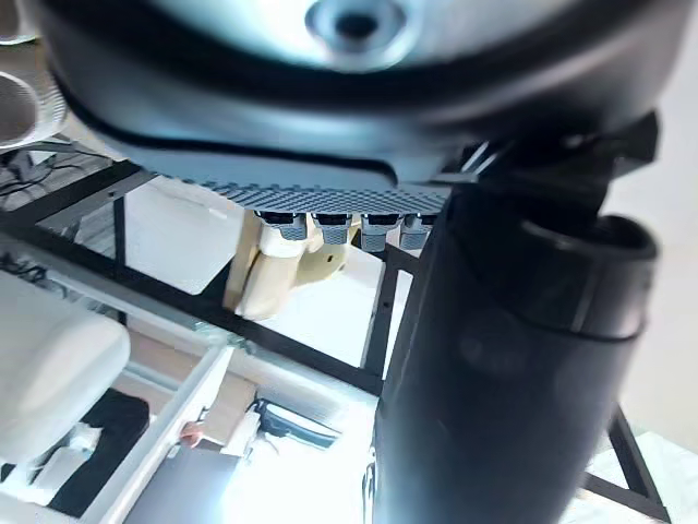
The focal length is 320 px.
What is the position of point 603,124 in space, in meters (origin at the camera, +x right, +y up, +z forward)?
(0.033, 0.021, 0.045)

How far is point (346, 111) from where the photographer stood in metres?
0.04

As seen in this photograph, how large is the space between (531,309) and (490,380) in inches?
0.46

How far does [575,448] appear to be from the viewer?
0.04m

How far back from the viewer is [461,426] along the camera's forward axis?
5.0cm

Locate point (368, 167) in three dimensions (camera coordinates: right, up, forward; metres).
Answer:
(0.001, 0.019, 0.055)

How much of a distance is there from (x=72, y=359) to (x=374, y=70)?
114.4 cm

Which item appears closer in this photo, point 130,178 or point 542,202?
point 542,202

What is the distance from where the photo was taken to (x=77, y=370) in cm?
90.6

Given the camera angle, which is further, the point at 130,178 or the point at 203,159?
the point at 130,178

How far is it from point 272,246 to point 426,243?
23.4 cm

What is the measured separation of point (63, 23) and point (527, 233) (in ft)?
0.21

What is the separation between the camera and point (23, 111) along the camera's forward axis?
0.33m

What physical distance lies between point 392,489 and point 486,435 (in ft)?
0.08

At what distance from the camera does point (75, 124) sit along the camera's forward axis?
17.01 inches

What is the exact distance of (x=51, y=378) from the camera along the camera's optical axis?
810 mm

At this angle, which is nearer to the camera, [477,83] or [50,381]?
[477,83]

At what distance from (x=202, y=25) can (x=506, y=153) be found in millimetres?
44

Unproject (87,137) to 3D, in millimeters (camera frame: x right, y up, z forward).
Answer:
(-384, 199, 453)

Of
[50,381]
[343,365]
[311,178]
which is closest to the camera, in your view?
[311,178]

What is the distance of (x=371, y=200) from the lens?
7.1cm

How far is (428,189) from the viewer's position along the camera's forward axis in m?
0.06

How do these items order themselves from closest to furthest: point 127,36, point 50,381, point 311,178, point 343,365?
point 127,36
point 311,178
point 343,365
point 50,381
